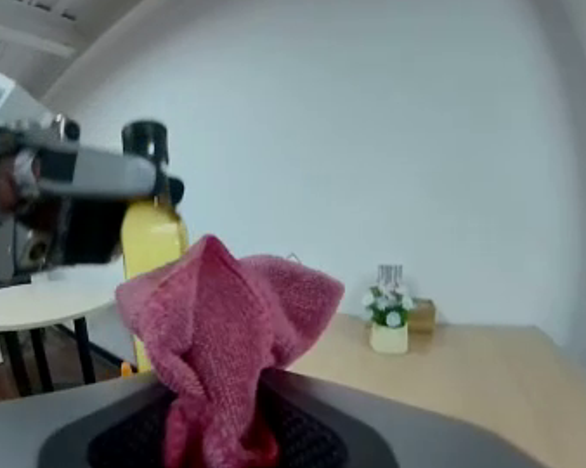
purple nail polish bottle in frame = No.
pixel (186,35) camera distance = 118.7 centimetres.
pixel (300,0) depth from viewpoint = 96.9 centimetres.
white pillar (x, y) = No white pillar in this image.
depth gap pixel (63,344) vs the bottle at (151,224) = 164.4 centimetres.
